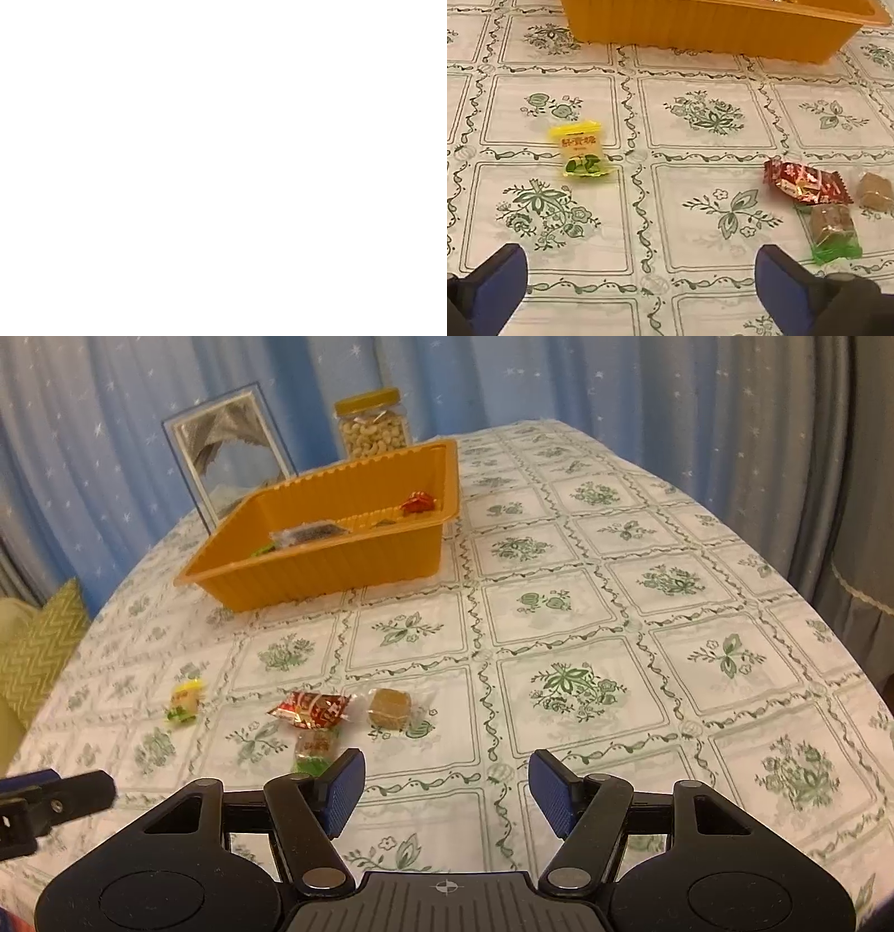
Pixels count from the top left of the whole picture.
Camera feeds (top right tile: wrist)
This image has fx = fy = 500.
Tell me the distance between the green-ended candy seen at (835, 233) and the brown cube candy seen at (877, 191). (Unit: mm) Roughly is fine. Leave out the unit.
54
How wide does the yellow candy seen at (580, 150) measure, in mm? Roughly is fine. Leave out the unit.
24
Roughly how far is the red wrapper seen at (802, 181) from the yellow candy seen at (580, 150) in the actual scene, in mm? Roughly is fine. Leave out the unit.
127
